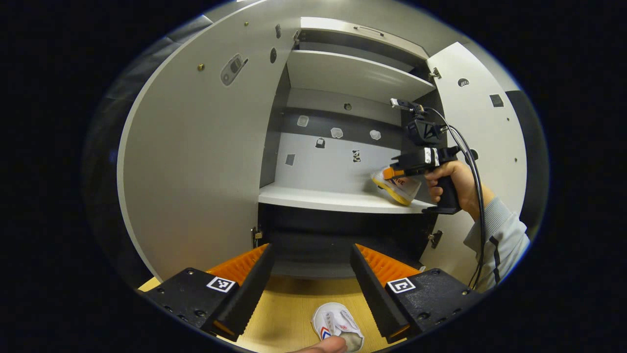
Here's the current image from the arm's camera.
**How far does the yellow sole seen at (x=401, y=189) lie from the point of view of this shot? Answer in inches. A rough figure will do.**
13 inches

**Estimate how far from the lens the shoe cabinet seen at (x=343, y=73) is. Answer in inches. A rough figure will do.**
16 inches

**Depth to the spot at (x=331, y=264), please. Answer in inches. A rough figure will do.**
14 inches

